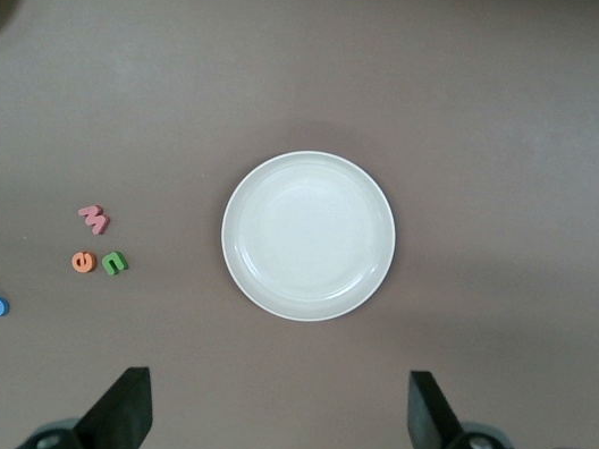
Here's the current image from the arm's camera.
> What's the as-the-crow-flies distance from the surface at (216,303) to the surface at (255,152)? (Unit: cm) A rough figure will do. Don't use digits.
Nineteen centimetres
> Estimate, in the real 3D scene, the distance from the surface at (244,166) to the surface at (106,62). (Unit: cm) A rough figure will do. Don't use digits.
Twenty centimetres
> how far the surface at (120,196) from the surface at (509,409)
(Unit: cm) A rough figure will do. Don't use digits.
Fifty-five centimetres
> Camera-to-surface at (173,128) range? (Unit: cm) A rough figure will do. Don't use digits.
Fifty-two centimetres
